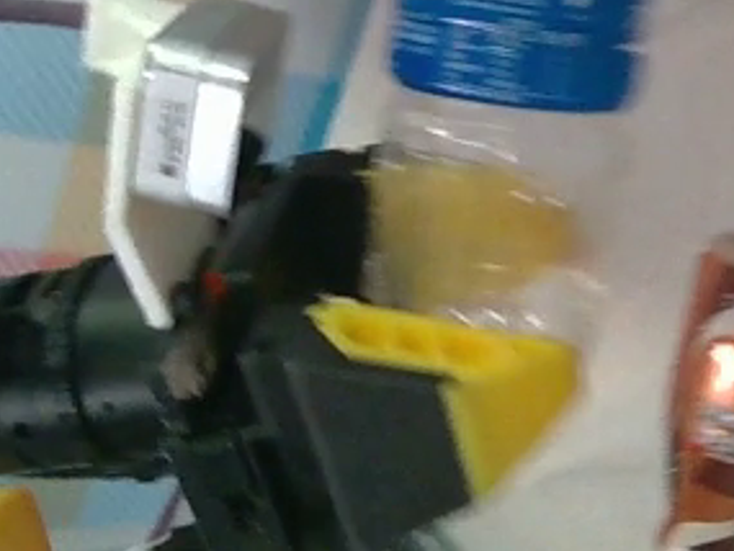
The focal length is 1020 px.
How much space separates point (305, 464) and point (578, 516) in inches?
11.74

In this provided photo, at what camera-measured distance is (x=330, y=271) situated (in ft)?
0.984

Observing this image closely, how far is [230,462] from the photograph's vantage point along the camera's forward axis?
24.6 centimetres

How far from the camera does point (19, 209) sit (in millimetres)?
757

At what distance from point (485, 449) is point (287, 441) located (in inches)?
1.83

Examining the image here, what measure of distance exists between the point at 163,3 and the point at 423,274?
9.7 centimetres

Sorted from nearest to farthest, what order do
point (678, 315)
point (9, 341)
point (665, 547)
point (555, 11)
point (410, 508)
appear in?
point (555, 11) < point (410, 508) < point (9, 341) < point (665, 547) < point (678, 315)

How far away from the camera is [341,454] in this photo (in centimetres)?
23.8

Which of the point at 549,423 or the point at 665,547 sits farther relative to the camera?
the point at 665,547

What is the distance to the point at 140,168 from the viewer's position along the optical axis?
23.7 cm

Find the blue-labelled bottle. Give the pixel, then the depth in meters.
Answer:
[518, 3], 0.216 meters

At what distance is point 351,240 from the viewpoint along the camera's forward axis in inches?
11.67

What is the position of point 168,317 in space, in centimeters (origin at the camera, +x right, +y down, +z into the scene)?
(-4.8, 1.0, 26.1)

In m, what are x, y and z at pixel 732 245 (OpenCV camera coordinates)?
(0.139, -0.011, 0.374)

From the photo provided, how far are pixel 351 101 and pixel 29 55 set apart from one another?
22.1 cm

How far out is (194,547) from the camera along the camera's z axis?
0.555 meters

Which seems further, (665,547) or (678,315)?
(678,315)

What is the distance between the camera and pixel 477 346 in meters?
0.238
